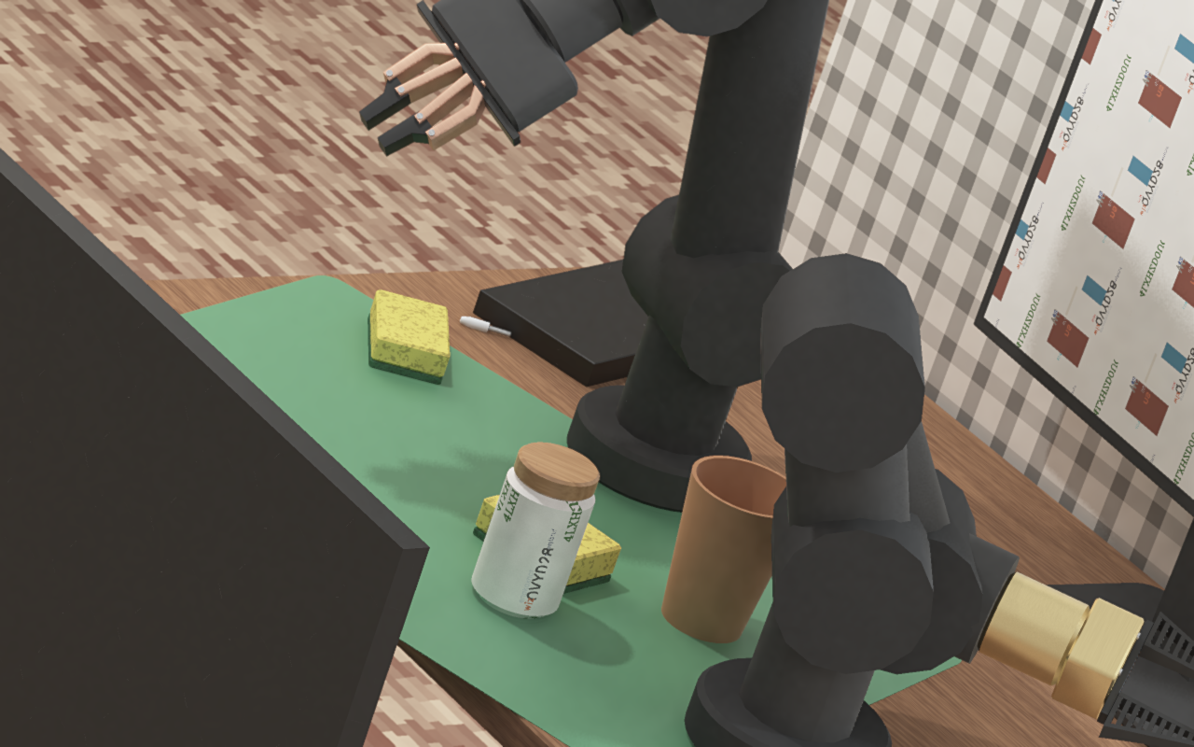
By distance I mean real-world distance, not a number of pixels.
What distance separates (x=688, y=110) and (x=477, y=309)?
296.7 cm

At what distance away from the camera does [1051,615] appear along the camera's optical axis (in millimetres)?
3650

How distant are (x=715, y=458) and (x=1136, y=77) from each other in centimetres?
45.8

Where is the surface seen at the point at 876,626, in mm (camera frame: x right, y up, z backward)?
(184, -166, -3567)

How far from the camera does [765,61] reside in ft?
12.549

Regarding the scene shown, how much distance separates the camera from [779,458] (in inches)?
161.53

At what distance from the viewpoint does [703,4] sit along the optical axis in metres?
3.775

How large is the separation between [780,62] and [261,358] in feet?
1.494

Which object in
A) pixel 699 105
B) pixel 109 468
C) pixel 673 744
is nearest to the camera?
pixel 109 468

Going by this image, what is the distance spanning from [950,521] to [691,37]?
3737 millimetres

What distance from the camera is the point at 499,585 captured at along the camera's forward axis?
3719mm

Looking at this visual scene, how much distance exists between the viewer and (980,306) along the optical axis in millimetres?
4123

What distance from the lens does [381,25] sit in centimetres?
703.9

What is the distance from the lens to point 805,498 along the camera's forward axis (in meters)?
3.560

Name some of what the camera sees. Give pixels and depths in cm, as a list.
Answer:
- jar (535, 530): 369.7 cm
- plug (482, 326): 413.8 cm

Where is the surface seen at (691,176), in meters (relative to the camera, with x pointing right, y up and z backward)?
(0.068, 0.141, -3.890)

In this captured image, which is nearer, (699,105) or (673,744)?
(673,744)

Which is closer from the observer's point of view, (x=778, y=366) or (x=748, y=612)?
(x=778, y=366)
